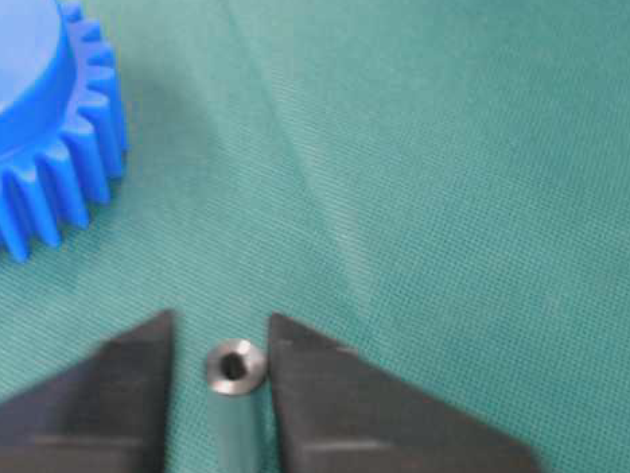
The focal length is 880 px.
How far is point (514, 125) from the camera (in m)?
0.25
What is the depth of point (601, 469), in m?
0.20
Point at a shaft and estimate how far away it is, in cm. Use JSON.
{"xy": [237, 408], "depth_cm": 15.9}
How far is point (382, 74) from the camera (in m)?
0.26
